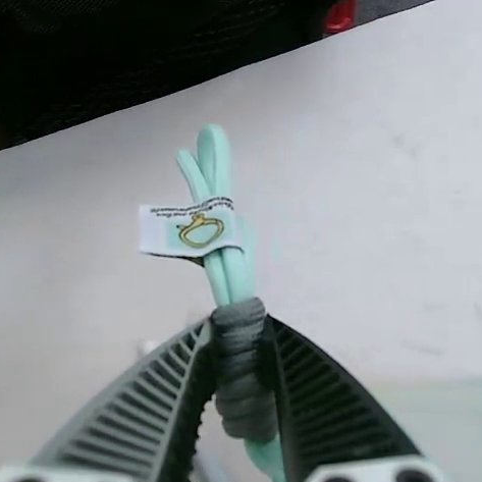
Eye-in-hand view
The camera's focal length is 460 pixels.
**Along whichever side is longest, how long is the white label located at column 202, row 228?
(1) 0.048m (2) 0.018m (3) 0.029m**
(3)

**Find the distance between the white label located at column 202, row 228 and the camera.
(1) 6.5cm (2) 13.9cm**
(2)

